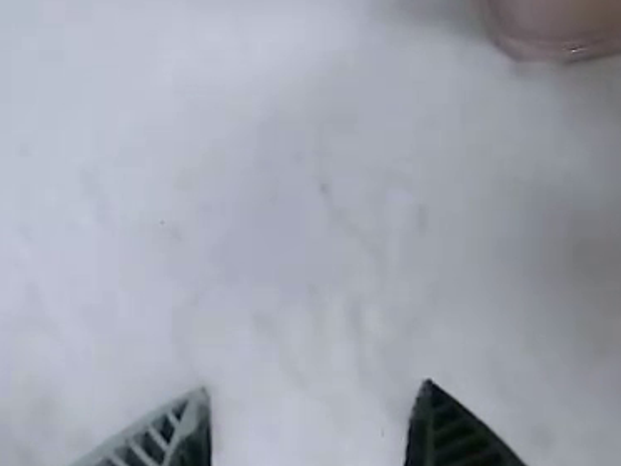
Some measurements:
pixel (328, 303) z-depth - 21.5 centimeters
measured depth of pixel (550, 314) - 21.1 centimeters
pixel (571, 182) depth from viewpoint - 22.8 centimeters
